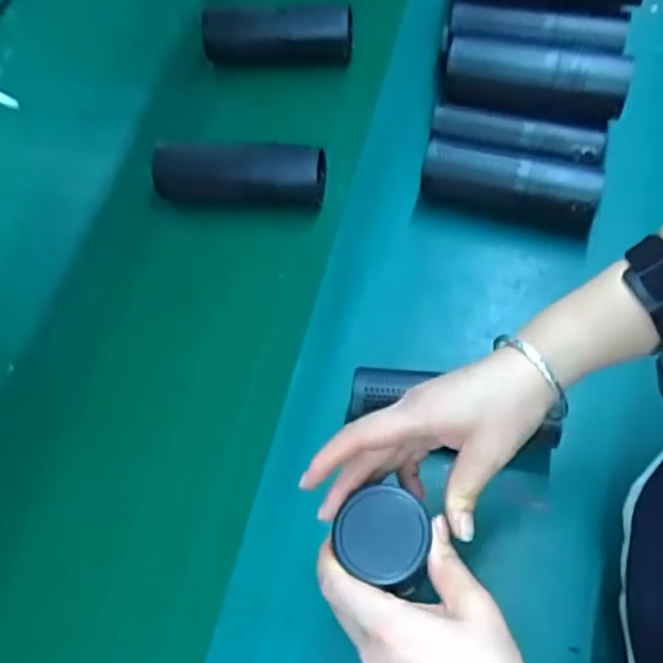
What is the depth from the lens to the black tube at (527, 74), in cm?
62.0
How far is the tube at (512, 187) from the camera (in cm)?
63.5
